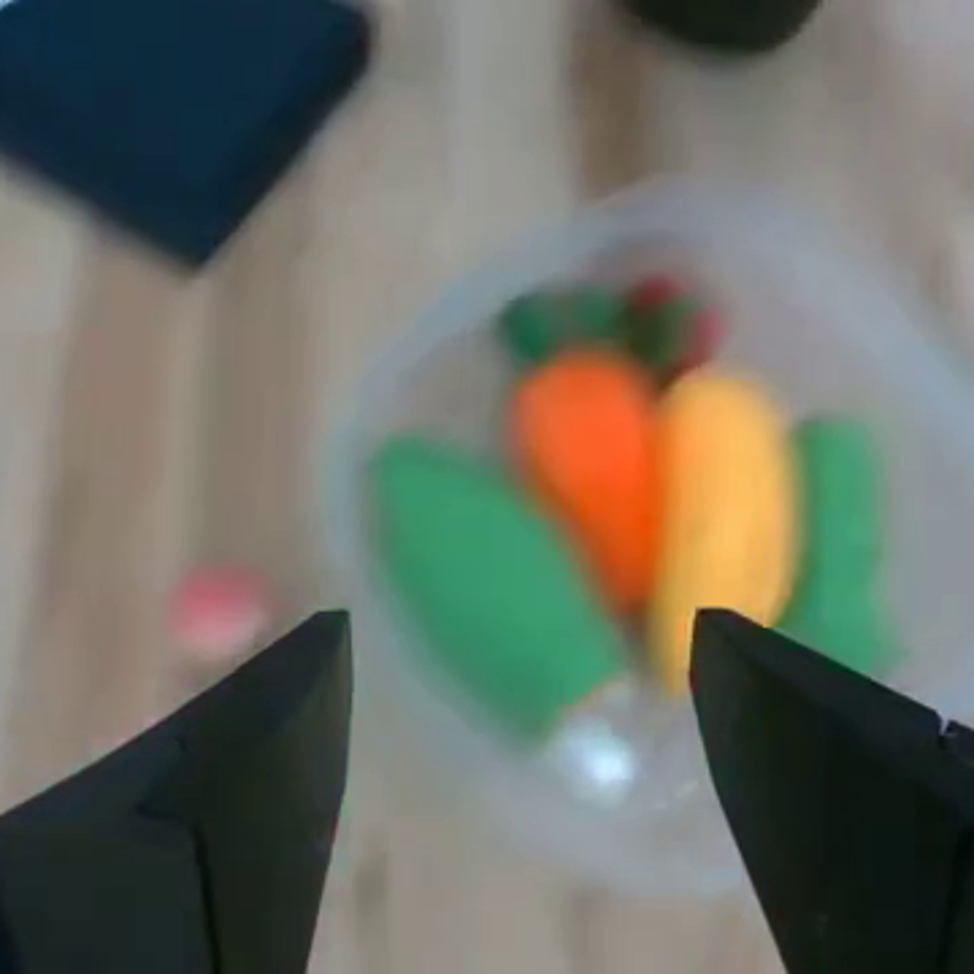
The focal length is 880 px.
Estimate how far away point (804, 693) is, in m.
0.080
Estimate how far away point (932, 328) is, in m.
0.300
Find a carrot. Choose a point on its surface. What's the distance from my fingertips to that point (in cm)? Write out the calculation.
Where the fingertips would meet: at (525, 641), depth: about 10.9 cm
Carrot: at (585, 396), depth: about 23.7 cm
Forward = object depth - fingertip depth = 23.7 - 10.9 = 12.8 cm
Right of the fingertips: about 2.9 cm
Down from the fingertips: about -4.4 cm
Distance = sqrt(forward^2 + right^2 + down^2) = sqrt(12.8^2 + 2.9^2 + (-4.4)^2) = 13.8 cm
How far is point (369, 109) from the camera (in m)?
0.328
